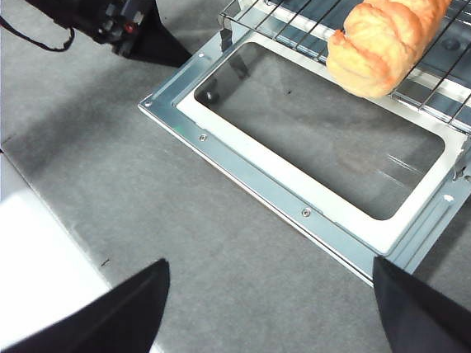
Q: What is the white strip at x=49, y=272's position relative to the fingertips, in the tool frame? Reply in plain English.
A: Relative to the gripper's fingertips, the white strip at x=49, y=272 is positioned 20.4 cm left, 13.3 cm down and 18.8 cm forward.
